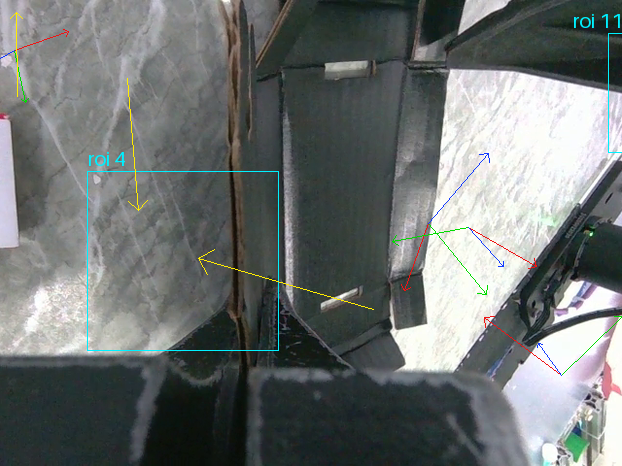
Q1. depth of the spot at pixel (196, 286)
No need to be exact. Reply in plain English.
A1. Estimated at 0.18 meters.

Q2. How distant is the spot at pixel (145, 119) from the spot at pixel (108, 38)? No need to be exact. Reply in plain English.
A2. I'd say 0.03 meters.

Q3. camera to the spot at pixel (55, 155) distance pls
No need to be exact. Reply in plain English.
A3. Around 0.13 meters.

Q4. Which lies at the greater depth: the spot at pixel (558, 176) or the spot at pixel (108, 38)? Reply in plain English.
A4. The spot at pixel (558, 176) is more distant.

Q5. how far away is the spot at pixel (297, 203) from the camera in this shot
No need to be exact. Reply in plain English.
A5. About 0.20 meters from the camera.

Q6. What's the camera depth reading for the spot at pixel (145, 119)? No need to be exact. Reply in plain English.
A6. Close to 0.14 meters.

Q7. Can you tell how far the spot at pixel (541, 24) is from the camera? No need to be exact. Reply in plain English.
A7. Roughly 0.16 meters from the viewpoint.

